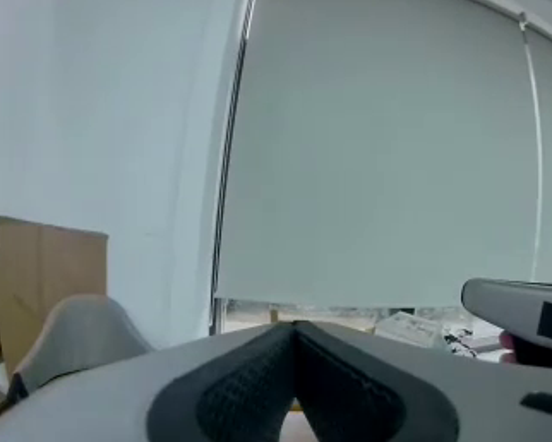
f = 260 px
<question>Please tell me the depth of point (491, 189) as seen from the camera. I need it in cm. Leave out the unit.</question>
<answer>108.2</answer>
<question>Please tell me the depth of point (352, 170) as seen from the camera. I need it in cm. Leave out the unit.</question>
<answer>106.7</answer>
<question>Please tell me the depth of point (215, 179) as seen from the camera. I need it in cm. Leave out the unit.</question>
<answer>98.2</answer>
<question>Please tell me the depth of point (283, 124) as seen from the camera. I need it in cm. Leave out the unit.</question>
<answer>105.1</answer>
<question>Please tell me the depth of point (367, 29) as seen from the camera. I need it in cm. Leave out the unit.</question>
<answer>102.3</answer>
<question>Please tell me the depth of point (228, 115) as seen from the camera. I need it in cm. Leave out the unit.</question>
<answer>102.4</answer>
